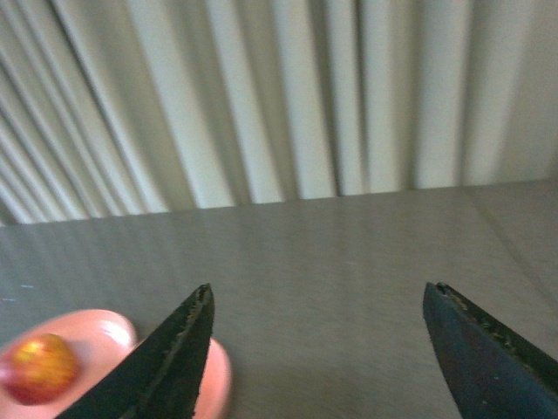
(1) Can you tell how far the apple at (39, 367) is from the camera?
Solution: Somewhere near 388mm.
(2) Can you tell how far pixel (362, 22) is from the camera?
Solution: Somewhere near 532mm.
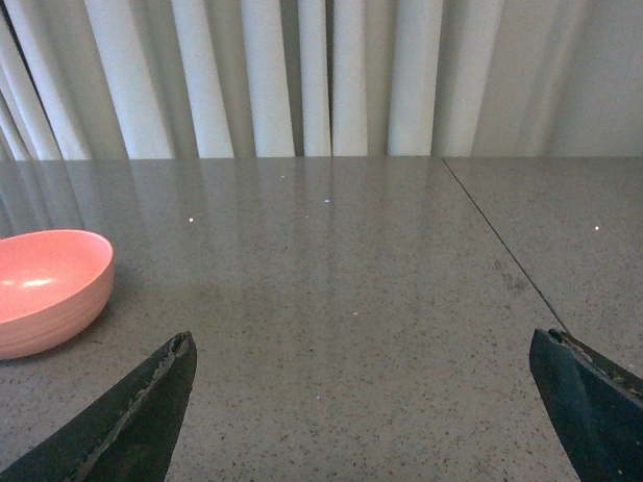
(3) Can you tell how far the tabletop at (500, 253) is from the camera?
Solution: Somewhere near 444mm.
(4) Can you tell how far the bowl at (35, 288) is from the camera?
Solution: Somewhere near 369mm.
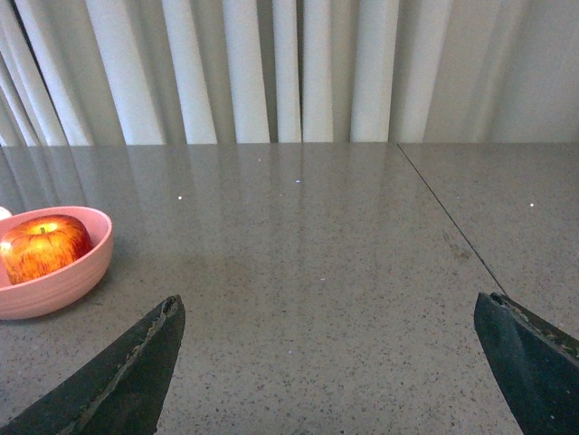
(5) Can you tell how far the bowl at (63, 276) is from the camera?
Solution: Somewhere near 283mm.
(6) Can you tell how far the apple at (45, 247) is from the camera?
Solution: Somewhere near 300mm.
